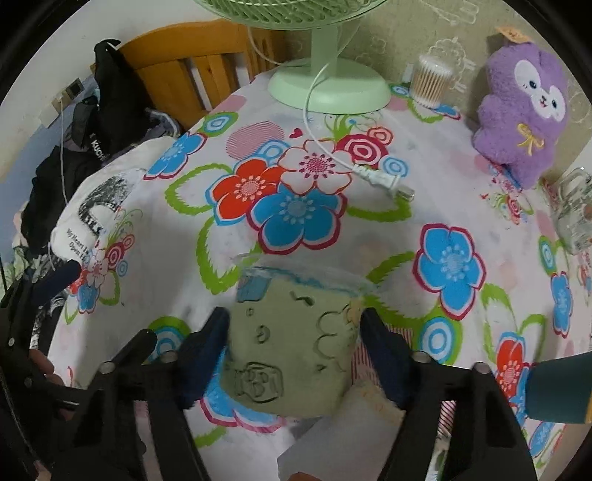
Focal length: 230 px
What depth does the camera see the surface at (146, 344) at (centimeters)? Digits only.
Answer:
10.3
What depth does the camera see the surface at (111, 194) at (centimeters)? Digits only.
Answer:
32.3
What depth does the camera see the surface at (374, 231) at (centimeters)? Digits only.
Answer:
17.0
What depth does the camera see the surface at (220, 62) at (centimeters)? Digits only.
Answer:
34.2
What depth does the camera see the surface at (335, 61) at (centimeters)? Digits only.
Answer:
21.1
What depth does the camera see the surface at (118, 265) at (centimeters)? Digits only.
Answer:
17.1
